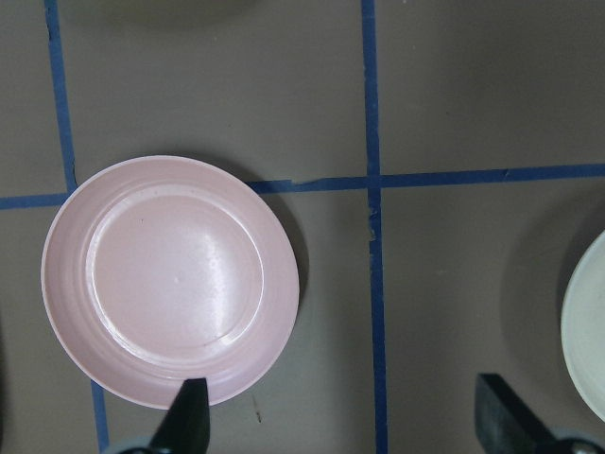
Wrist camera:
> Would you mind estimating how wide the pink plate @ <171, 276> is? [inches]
8.0 inches
